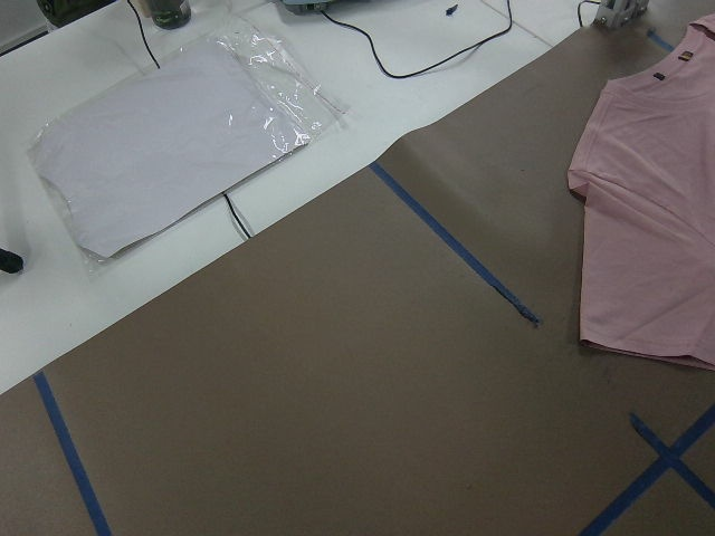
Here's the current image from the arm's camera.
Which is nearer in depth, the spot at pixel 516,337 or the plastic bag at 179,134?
spot at pixel 516,337

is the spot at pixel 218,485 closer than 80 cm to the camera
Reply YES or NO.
YES

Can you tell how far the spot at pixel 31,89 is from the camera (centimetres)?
85.0

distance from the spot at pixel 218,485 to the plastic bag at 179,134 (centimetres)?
53.1

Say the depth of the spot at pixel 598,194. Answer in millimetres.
542

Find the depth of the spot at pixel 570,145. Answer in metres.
0.581

